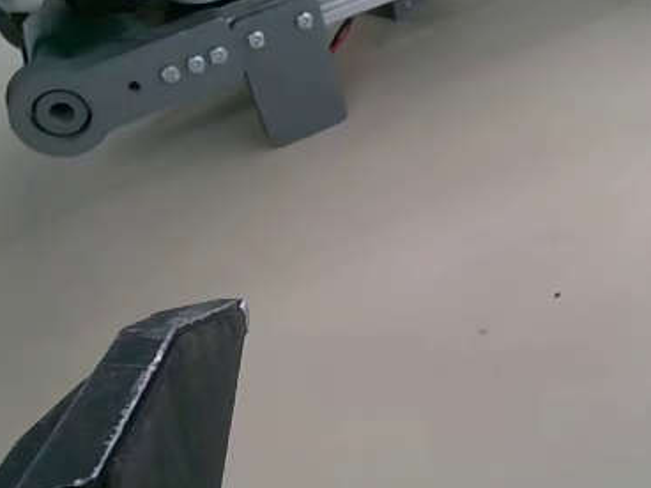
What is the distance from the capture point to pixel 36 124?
295 millimetres

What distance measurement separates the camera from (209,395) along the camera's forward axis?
0.086m

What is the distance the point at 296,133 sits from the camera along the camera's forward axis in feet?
1.110

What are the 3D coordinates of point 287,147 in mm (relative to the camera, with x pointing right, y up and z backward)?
(-17, 47, -354)

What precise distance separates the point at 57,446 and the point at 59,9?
29.1 cm

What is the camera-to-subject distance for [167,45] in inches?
11.58

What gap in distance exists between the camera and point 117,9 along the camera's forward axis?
300mm

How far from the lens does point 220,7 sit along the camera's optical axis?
1.008ft

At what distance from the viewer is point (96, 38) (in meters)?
0.298

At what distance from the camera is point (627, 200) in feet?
0.904

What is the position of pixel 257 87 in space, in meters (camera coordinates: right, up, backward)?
(-0.029, 0.069, -0.319)

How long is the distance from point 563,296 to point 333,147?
0.145 metres

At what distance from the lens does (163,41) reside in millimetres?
293

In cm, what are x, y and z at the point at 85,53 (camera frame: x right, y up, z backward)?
(-9.3, 7.4, -29.3)

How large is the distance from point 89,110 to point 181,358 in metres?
0.244
